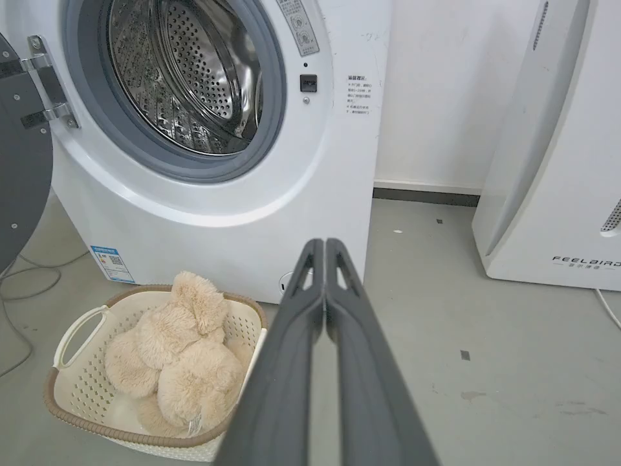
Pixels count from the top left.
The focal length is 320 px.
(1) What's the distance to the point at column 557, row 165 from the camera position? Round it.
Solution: 54 centimeters.
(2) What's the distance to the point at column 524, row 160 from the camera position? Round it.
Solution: 60 centimeters.
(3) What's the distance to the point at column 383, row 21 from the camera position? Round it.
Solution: 34 centimeters.
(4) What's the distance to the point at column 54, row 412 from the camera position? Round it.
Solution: 42 centimeters.
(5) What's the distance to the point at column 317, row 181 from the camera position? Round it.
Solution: 48 centimeters.
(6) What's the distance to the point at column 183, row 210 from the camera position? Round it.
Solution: 59 centimeters.
